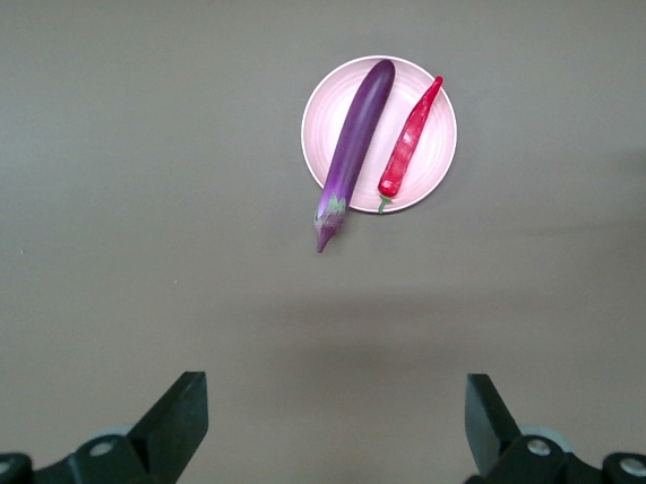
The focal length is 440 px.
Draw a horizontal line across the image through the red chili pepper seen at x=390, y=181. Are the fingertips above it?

no

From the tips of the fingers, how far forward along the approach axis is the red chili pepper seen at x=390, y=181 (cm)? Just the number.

38.9

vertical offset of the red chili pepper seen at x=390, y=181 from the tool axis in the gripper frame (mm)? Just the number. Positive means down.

-73

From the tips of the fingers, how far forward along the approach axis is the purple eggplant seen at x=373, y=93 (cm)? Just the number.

38.3

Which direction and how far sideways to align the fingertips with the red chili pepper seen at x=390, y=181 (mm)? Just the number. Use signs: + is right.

41

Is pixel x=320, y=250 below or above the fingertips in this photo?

above

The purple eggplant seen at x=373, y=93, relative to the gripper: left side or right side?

right

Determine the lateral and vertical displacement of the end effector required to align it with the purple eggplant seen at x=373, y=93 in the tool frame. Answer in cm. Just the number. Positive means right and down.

2.0, -18.0

